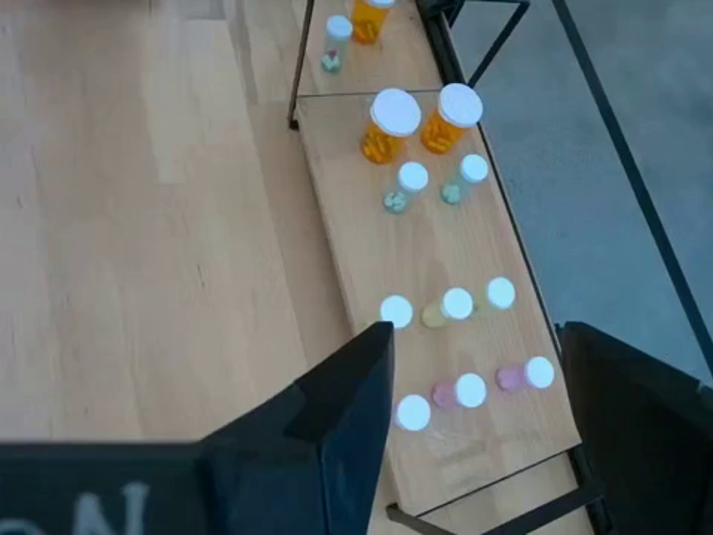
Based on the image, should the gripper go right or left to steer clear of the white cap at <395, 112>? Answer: right
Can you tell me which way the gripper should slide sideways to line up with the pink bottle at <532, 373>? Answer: right
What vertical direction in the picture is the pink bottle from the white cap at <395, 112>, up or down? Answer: down
